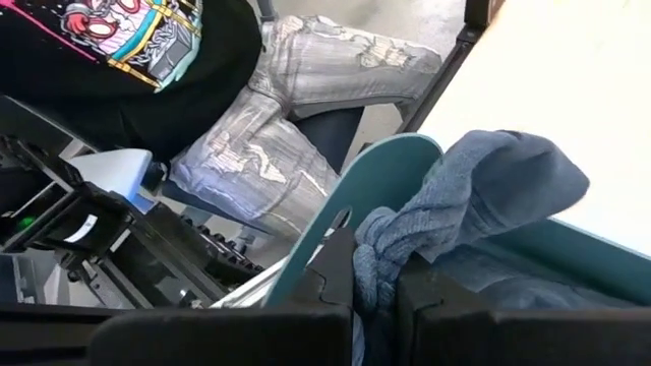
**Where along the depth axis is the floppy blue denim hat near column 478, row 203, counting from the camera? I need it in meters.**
0.107 m.

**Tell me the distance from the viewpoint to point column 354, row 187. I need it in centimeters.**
22.8 cm.

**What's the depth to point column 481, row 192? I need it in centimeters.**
10.5 cm.

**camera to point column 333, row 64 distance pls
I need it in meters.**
0.638 m.

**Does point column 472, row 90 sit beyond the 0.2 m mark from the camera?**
Yes.

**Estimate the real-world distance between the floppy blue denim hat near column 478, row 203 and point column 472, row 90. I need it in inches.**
11.5 in.

